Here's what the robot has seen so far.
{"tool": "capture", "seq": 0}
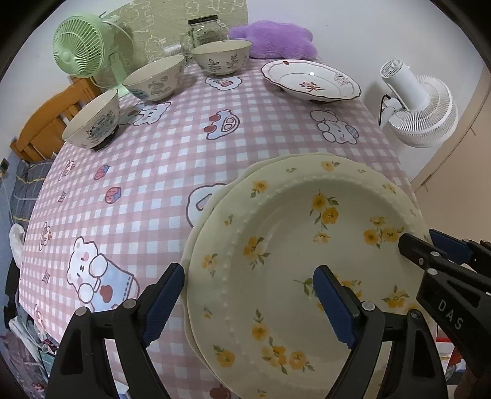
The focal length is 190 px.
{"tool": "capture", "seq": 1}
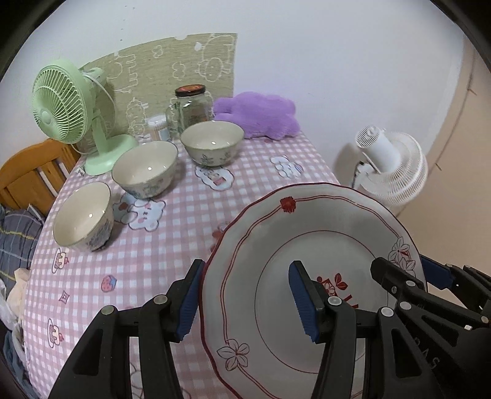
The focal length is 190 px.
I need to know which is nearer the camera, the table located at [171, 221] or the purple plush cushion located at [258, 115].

table

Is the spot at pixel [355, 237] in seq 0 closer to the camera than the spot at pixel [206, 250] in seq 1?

Yes

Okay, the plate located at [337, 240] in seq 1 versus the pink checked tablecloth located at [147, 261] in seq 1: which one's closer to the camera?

plate

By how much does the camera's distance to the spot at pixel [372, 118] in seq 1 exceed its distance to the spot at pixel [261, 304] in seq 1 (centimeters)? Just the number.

41.5

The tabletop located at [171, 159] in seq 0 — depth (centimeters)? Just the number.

21.1

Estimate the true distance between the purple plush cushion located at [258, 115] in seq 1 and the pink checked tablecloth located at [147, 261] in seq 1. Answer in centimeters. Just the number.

39.3

